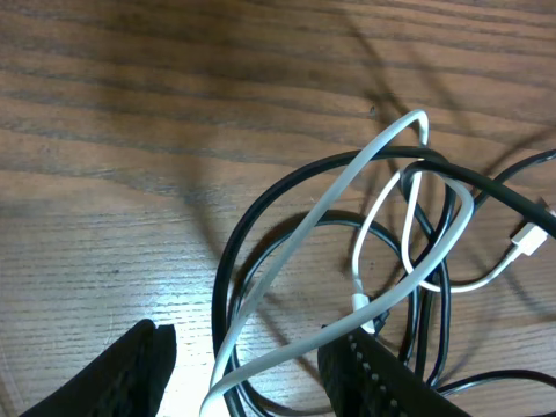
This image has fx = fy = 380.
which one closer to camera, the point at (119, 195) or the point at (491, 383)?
point at (119, 195)
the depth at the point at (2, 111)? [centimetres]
13.8
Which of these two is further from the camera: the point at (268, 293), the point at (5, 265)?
point at (268, 293)
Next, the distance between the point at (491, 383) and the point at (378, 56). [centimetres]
20.8
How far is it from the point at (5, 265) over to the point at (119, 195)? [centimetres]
5.6
